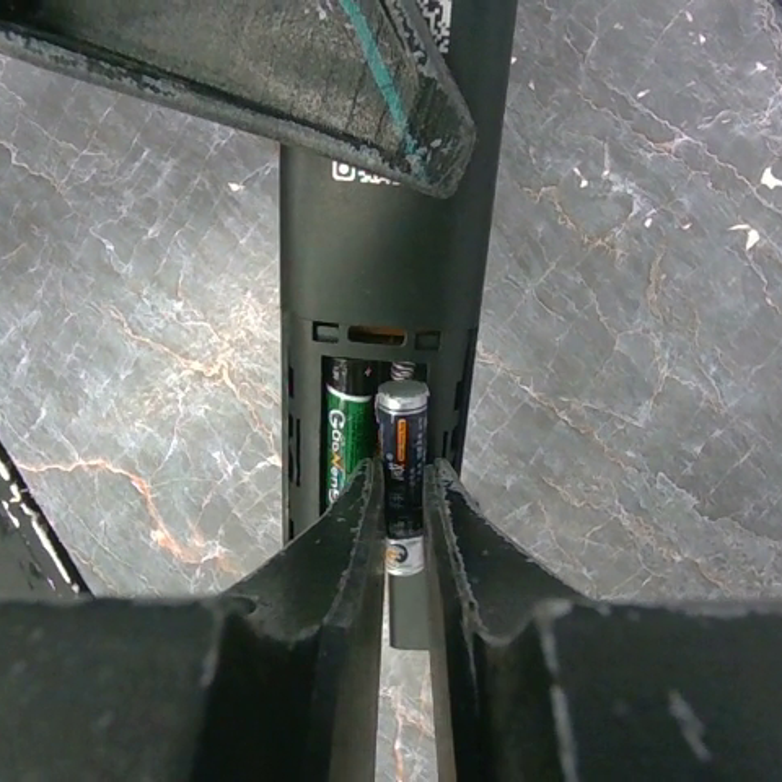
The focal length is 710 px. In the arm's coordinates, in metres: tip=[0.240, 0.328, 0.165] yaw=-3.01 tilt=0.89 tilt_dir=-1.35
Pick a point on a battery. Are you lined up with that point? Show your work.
Battery: pixel (403, 395)
Going straight down, the gripper lands at: (404, 472)
Error right in the picture ≈ 0.001 m
Error up in the picture ≈ 0.016 m
Picture right, in the arm's axes = (cos(yaw), sin(yaw)) = (cos(-3.01), sin(-3.01)) = (-0.991, -0.131)
Picture up, in the arm's axes = (-sin(yaw), cos(yaw)) = (0.131, -0.991)
Move = error right × picture right + error up × picture up = 0.001 × (-0.991, -0.131) + 0.016 × (0.131, -0.991) = (0.001, -0.016) m
Goal = tip + move = (0.240, 0.328) + (0.001, -0.016) = (0.241, 0.312) m
Distance to move = √(0.001² + (-0.016)²) = 0.016 m
Lined up (within 0.02 m)? 0.016 < 0.02, so yes
